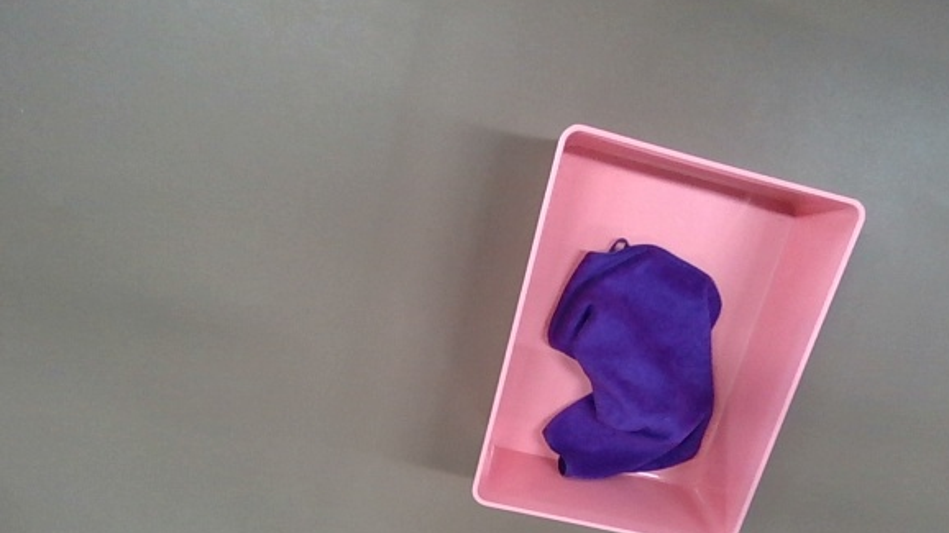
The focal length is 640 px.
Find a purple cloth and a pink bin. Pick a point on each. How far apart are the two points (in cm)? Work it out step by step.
Purple cloth: at (636, 310), depth ≈ 58.6 cm
Pink bin: at (775, 240), depth ≈ 59.0 cm
Offset in the image plane ≈ 14.7 cm
Depth offset = 59.0 - 58.6 = 0.4 cm
Distance = sqrt(offset in the image plane^2 + depth offset^2) = sqrt(14.7^2 + 0.4^2) = 14.7 cm
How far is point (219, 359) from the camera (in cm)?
61.6
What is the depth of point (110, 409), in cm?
63.1
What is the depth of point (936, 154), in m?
0.57
